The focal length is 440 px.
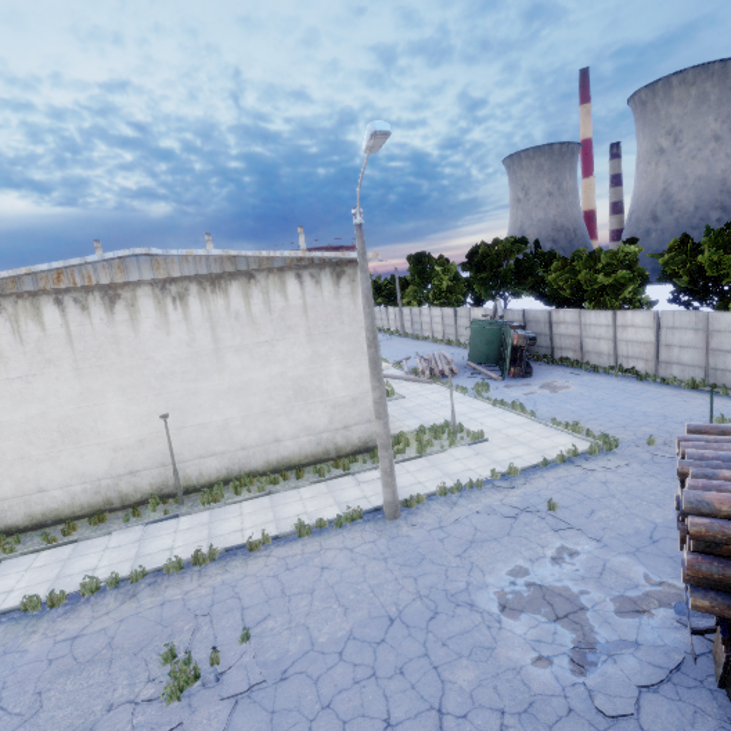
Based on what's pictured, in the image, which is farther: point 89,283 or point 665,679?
point 89,283

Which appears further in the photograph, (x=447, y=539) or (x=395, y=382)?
(x=395, y=382)

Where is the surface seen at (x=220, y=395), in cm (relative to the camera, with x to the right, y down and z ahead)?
(-540, 110, 1674)

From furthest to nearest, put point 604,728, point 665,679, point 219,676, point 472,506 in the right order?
point 472,506, point 219,676, point 665,679, point 604,728

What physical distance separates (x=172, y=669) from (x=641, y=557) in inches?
403

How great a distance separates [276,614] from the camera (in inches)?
392

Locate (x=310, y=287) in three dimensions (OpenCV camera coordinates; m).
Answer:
(-2.10, -3.05, 17.19)

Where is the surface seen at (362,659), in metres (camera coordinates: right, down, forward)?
(-0.05, 5.53, 8.43)

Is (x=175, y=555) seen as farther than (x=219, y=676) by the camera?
Yes

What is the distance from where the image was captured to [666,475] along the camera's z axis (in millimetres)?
13739

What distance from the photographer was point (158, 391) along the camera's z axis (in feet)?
52.8

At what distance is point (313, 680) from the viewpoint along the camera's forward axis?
8.12 metres

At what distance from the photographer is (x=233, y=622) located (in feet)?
32.2

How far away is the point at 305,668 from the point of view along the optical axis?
27.6 ft

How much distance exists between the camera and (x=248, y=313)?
1664 cm

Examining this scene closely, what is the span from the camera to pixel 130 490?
53.3 feet

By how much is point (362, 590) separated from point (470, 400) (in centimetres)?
1581

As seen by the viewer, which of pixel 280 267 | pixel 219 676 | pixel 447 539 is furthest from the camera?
pixel 280 267

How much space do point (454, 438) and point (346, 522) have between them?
6.83m

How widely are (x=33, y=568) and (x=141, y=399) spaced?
5.71 meters

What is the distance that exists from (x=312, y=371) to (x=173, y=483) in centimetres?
657

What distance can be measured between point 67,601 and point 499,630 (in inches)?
412

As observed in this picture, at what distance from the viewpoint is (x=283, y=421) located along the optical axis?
17.6m
